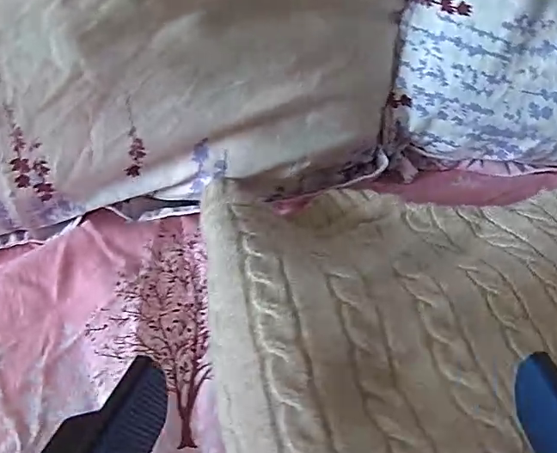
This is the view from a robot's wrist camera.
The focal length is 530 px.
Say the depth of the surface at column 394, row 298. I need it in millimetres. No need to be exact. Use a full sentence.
The camera is separated from the surface at column 394, row 298 by 186 mm.

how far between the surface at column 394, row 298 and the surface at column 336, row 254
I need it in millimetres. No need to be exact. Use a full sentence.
The surface at column 336, row 254 lies at a distance from the surface at column 394, row 298 of about 38 mm.

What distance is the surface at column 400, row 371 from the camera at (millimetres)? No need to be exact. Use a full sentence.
The distance from the camera to the surface at column 400, row 371 is 161 mm.

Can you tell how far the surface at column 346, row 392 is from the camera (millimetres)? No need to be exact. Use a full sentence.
Seen from the camera, the surface at column 346, row 392 lies at a depth of 154 mm.

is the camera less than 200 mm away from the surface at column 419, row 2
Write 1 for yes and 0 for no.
0

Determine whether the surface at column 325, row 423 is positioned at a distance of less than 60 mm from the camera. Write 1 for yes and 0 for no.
0

